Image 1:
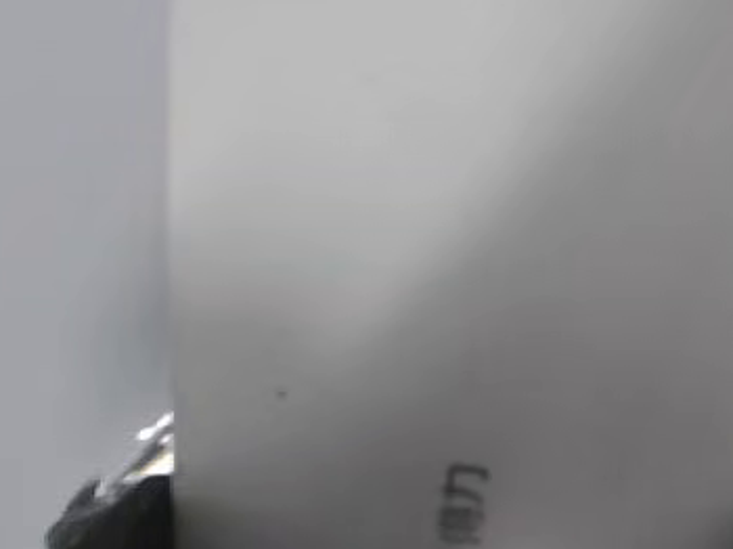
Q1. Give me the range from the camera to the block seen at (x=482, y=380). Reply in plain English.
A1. I'd say 4.1 inches.

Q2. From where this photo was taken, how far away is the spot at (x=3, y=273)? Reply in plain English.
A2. About 6.1 inches.

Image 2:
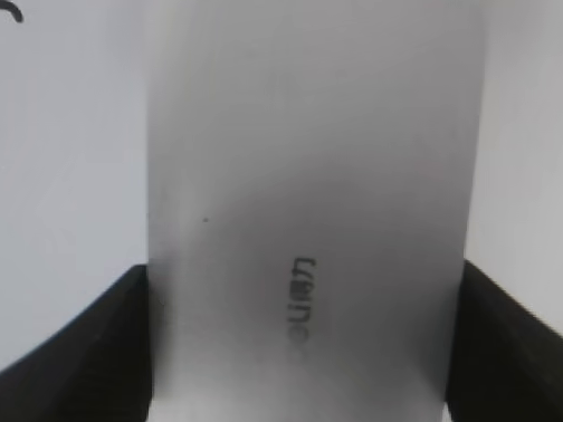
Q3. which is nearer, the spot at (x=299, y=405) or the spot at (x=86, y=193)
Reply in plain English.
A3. That's the spot at (x=299, y=405).

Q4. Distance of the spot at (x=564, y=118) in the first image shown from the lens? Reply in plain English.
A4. Depth: 4.0 inches.

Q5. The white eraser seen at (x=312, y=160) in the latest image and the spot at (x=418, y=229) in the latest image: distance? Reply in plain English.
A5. It's about 1.0 inches.

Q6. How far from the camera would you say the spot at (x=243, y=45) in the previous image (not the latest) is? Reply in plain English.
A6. Close to 4.0 inches.

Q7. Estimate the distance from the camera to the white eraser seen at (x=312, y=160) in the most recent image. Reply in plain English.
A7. I'd estimate 4.1 inches.

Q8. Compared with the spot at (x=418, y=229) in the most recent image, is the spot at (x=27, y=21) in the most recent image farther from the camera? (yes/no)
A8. yes

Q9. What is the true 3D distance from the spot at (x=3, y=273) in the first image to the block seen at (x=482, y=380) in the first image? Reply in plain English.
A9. ~3.2 inches

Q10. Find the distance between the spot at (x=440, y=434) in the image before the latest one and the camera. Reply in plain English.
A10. 4.1 inches.

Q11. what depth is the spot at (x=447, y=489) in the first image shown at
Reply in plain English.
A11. Roughly 4.2 inches from the viewpoint.

